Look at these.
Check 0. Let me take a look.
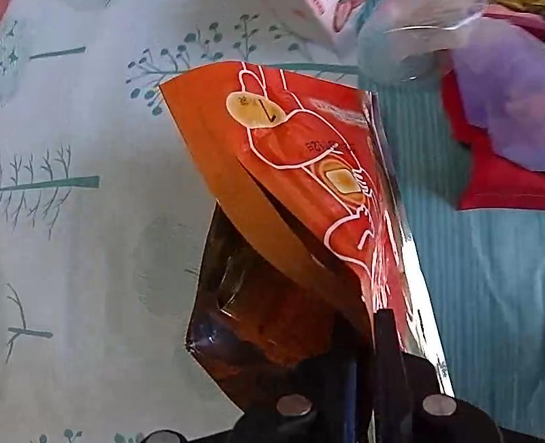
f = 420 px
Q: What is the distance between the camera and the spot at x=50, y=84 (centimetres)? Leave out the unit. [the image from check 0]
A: 18.4
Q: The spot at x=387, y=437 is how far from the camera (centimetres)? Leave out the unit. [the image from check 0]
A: 6.8
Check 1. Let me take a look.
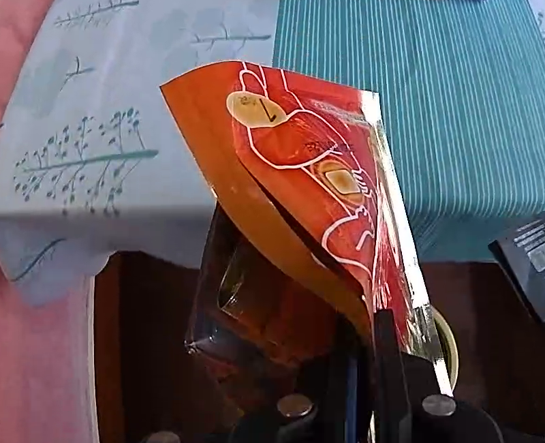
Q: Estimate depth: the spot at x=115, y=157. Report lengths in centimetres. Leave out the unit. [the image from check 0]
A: 17.5
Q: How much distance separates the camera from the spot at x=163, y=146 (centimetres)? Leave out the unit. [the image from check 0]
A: 17.6
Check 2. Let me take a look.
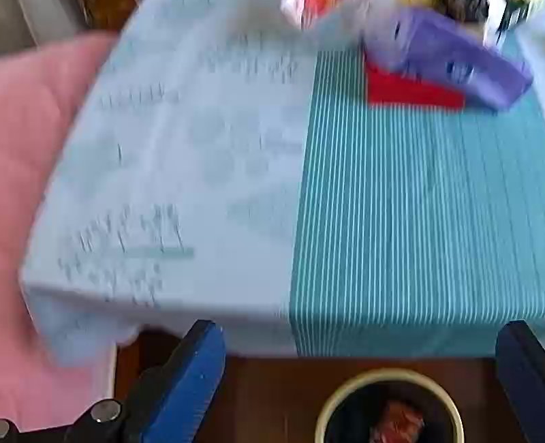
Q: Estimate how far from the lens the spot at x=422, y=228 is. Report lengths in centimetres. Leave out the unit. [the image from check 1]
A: 25.8
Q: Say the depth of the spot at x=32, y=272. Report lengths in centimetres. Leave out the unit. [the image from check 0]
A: 16.4
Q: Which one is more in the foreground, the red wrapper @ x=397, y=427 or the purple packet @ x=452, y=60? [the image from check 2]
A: purple packet
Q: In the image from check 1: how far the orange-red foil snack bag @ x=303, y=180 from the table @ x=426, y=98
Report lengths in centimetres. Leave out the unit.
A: 19.2
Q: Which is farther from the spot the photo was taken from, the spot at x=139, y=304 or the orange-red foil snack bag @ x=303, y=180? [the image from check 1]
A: spot at x=139, y=304
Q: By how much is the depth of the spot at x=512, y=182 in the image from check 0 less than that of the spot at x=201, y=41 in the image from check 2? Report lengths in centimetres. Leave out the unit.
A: 24.0
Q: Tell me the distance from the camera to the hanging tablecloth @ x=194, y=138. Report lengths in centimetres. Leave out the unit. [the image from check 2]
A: 34.0
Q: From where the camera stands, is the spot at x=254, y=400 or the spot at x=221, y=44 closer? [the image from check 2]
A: spot at x=221, y=44
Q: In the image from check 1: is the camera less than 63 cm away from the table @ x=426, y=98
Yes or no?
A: yes
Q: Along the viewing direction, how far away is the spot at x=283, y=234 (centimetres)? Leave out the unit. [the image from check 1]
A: 9.8
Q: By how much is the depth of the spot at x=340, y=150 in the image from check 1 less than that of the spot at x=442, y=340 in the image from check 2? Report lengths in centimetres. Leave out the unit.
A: 16.5
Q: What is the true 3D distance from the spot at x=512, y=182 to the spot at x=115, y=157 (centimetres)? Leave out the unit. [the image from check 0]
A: 17.4
